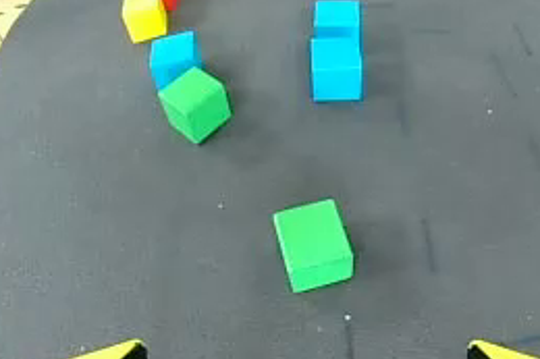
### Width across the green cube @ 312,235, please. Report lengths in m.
0.029 m

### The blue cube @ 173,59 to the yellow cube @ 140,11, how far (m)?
0.081 m

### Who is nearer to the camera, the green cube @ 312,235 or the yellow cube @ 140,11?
the green cube

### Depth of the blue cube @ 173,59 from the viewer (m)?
0.265 m

